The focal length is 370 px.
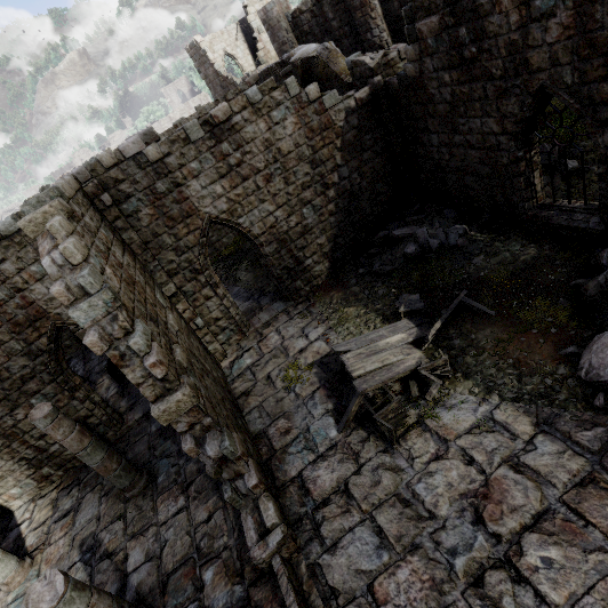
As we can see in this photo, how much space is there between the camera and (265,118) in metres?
10.4

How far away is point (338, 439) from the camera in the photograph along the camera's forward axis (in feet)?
26.9

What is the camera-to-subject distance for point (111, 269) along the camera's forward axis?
7216 millimetres

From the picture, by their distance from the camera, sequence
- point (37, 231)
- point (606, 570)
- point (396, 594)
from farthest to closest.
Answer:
point (37, 231), point (396, 594), point (606, 570)

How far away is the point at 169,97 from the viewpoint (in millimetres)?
73810

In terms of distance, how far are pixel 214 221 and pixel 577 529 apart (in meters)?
10.3

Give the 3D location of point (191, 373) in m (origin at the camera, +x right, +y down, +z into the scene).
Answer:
(-2.44, 1.47, 7.97)

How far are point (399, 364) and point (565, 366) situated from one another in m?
3.07

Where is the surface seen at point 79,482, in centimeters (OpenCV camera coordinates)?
(-684, 540, 1136)

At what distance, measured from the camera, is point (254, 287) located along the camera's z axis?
15.7 m

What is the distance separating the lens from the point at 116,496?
10.0 m

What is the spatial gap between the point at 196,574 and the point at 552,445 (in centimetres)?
698

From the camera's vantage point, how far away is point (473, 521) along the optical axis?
5910mm

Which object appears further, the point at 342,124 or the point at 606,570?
the point at 342,124

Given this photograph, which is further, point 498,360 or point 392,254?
point 392,254

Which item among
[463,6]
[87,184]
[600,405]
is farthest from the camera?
[87,184]

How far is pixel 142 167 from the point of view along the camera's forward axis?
965 cm

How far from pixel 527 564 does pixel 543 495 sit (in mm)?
1003

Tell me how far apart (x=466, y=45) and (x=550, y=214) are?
4.44m

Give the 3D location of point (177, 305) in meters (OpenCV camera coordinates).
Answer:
(-3.84, 0.02, 11.08)

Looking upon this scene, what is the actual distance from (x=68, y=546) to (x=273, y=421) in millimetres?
6093

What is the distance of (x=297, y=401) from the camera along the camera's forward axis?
9581mm

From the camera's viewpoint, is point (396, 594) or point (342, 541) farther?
point (342, 541)
